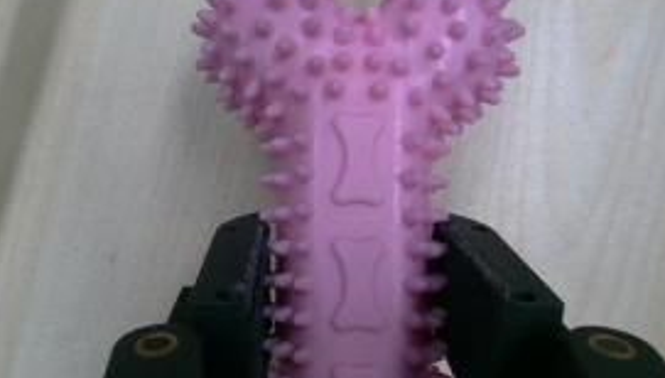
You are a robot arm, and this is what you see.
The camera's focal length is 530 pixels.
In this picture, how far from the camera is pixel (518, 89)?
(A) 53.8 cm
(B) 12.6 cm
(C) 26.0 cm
(B) 12.6 cm
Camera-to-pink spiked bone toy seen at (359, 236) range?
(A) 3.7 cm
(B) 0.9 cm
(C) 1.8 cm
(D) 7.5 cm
(D) 7.5 cm
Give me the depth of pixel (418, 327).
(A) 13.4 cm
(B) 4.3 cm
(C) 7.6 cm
(C) 7.6 cm
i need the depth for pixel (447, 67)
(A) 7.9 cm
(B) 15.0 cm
(A) 7.9 cm
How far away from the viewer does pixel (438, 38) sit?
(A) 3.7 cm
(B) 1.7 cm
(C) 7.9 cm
(C) 7.9 cm
